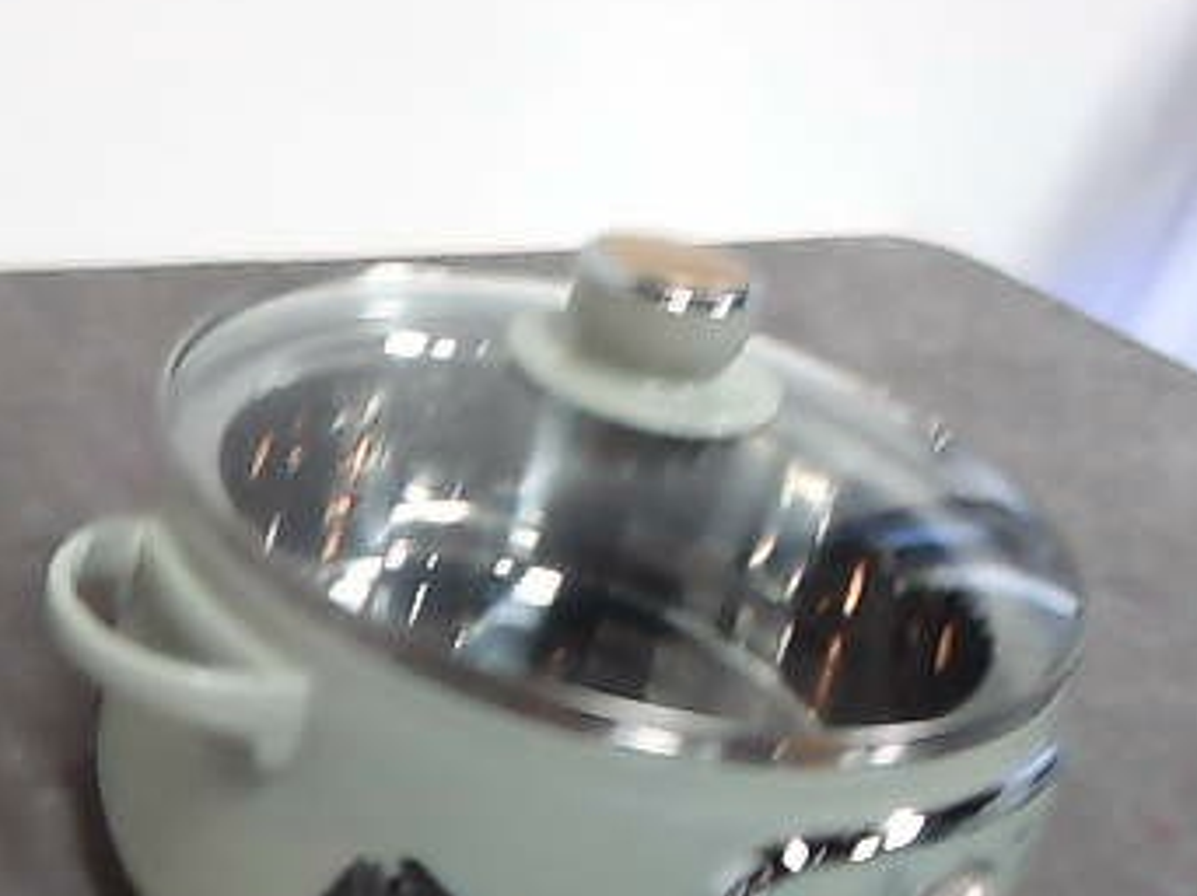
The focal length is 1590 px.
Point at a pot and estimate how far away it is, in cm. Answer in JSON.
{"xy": [547, 698], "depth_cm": 31.6}
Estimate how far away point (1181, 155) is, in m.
1.258
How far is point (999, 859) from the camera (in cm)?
35.9
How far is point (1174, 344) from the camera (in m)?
1.409
